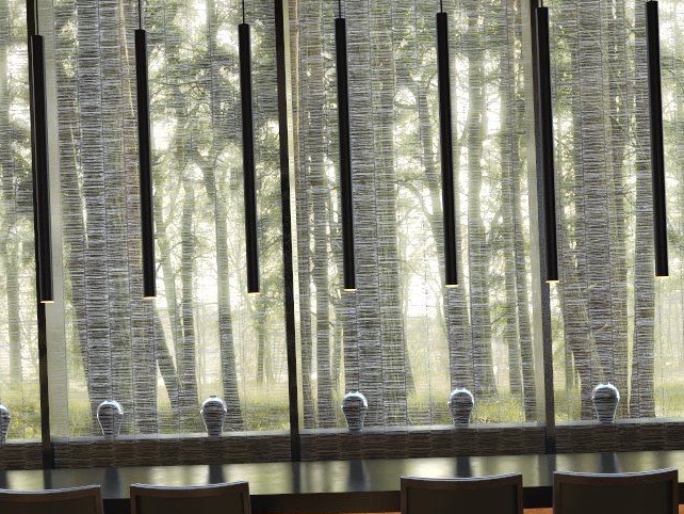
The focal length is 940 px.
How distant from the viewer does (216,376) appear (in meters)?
5.62

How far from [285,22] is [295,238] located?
4.23 ft

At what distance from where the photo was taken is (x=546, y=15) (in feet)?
14.6

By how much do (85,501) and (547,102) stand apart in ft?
8.76

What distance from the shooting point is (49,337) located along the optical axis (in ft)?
18.6

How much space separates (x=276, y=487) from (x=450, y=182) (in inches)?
63.0

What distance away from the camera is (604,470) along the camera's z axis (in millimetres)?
4285

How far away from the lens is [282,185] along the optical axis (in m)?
5.64

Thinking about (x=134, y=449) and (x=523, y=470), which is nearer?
(x=523, y=470)

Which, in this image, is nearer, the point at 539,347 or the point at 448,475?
the point at 448,475

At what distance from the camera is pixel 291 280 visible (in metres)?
5.59

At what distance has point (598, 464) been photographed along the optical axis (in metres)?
4.50

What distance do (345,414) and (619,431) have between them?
1.61 m

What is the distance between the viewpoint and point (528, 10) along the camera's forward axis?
5691 millimetres

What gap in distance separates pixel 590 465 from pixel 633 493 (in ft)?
3.37

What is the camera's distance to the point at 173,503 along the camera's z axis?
353cm

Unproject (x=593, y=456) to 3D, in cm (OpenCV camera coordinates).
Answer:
(129, 102, 476)

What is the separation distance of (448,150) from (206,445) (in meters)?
2.39

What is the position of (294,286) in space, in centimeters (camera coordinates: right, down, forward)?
(-28, 18, 565)

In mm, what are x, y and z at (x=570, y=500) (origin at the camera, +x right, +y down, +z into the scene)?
(860, 915, 3494)

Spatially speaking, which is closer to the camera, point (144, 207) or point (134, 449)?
point (144, 207)
